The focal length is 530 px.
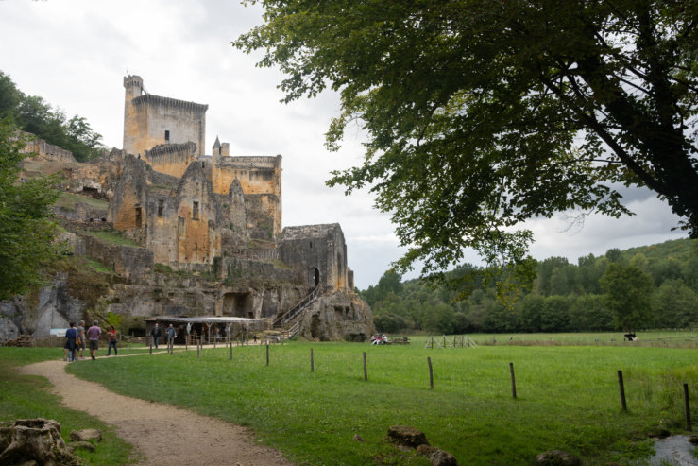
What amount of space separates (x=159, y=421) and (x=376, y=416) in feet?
14.0

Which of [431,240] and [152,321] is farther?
[152,321]

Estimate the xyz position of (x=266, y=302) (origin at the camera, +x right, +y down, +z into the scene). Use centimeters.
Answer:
(-693, 585, 4466)

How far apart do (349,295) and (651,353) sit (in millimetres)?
25562

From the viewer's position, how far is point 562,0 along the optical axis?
6.98 m

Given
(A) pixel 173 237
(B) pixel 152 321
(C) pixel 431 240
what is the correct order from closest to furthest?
1. (C) pixel 431 240
2. (B) pixel 152 321
3. (A) pixel 173 237

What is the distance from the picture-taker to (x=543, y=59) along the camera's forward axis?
8075 mm

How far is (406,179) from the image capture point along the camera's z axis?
977cm

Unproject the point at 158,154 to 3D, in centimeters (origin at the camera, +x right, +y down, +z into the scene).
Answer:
(-2093, -861, 5745)

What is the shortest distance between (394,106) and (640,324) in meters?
67.0

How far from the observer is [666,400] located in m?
13.7

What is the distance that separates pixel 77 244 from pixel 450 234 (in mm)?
31958

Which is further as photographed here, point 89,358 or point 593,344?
point 593,344

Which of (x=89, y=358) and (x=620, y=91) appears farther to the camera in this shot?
(x=89, y=358)

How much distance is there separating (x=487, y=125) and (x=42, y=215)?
1413 cm

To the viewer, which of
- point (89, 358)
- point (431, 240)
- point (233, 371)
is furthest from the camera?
point (89, 358)

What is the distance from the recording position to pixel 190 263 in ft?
140

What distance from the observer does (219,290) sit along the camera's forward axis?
4135 cm

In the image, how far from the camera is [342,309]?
154ft

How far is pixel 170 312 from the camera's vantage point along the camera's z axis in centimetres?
3655

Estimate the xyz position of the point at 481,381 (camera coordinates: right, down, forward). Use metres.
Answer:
(4.14, 4.65, 16.93)

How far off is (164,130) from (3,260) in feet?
175

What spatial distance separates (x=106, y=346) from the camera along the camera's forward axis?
29508 mm
